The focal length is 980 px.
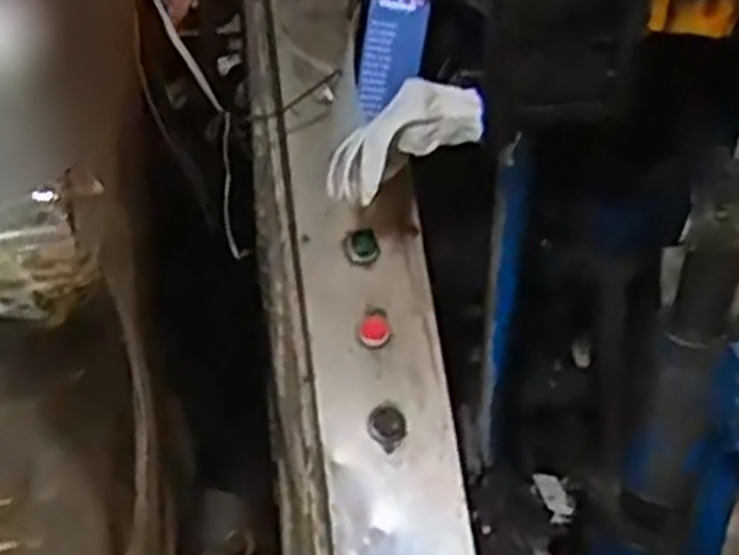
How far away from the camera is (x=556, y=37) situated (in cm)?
82.5

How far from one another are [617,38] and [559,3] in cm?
6.1

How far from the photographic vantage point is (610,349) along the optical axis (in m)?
1.002

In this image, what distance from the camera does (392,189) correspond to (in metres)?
0.954

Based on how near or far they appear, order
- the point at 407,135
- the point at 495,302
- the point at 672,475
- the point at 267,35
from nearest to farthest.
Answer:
1. the point at 407,135
2. the point at 672,475
3. the point at 495,302
4. the point at 267,35

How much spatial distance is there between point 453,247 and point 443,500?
0.396 meters

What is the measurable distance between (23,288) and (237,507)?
1041 millimetres

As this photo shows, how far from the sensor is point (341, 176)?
0.807 metres

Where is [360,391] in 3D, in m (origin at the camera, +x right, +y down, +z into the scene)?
(-0.008, 0.107, 0.921)

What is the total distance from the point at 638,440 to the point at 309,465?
30.7 centimetres

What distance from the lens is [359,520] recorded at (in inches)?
34.51

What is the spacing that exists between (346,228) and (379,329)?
0.354ft

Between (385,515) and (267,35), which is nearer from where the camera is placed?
(385,515)

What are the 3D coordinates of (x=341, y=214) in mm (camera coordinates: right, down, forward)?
(-27, -62, 962)

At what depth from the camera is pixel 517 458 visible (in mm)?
1426

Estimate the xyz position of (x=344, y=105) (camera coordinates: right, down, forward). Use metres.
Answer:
(-0.023, -0.164, 0.932)

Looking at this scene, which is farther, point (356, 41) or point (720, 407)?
point (356, 41)

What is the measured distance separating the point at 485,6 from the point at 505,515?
52.6 cm

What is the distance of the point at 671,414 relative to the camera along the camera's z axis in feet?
2.784

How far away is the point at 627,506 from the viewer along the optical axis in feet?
3.192

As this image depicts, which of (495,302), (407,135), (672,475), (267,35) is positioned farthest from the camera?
(267,35)

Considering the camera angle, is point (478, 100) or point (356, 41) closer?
point (478, 100)

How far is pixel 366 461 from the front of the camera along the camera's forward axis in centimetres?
89.5
